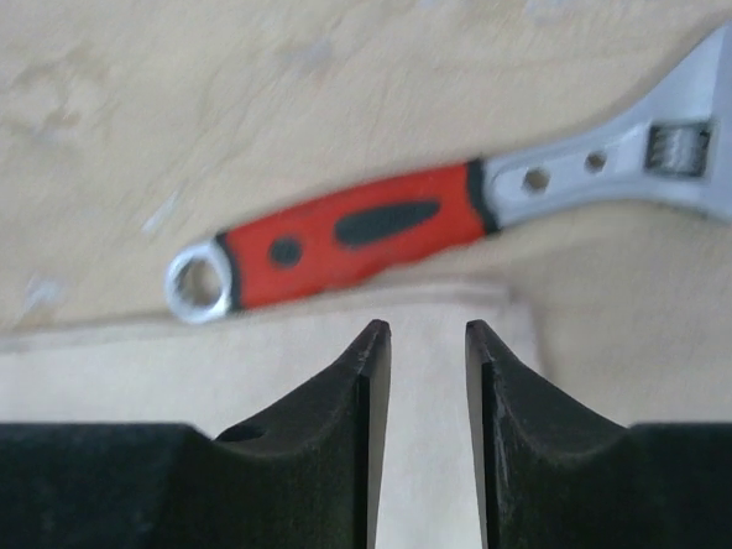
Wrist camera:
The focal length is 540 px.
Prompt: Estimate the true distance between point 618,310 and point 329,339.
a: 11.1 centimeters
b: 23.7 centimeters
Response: a: 11.1 centimeters

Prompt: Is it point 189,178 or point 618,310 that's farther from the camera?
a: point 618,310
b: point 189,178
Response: b: point 189,178

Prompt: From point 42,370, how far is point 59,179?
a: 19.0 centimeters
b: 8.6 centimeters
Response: b: 8.6 centimeters

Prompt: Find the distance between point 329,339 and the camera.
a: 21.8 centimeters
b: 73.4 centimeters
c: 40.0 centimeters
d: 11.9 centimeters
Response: a: 21.8 centimeters

